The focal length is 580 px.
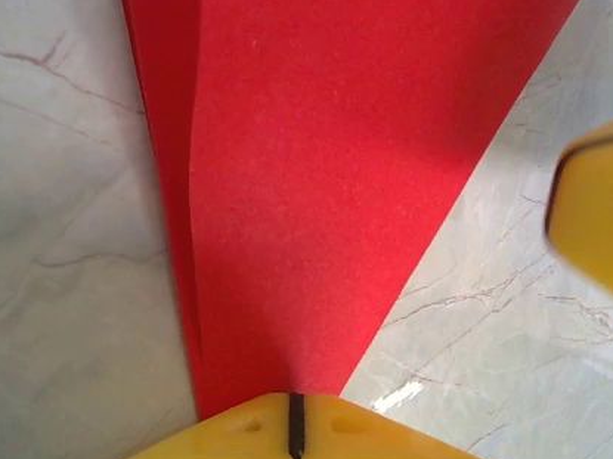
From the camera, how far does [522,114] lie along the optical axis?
12.0cm

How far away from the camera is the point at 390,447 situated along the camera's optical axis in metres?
0.073

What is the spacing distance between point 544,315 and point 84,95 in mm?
126

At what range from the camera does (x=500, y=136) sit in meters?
0.116

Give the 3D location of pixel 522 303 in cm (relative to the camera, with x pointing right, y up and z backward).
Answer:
(5.1, -1.7, -13.9)

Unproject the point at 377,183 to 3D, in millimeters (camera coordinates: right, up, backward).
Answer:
(11, 7, -92)

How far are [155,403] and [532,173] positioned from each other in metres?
0.093

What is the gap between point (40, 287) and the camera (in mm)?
65

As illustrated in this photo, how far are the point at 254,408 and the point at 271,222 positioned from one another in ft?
0.088

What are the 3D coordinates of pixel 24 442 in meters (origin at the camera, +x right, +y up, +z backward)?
(-0.033, -0.025, -0.068)

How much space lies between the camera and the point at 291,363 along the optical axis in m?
0.091

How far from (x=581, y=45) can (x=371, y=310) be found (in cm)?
8.0

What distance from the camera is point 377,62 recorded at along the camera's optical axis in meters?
0.085

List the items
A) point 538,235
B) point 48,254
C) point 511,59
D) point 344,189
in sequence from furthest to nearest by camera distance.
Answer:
1. point 538,235
2. point 511,59
3. point 344,189
4. point 48,254

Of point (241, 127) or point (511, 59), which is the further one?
point (511, 59)

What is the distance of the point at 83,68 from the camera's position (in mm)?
62

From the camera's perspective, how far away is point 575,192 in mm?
76

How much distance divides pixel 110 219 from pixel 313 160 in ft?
0.096

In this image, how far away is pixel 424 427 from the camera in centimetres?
12.5

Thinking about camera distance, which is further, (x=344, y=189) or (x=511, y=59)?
(x=511, y=59)

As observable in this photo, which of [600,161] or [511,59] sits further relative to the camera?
[511,59]

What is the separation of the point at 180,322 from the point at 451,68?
6.0 cm

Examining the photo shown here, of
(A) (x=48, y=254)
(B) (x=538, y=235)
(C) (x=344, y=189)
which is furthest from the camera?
(B) (x=538, y=235)
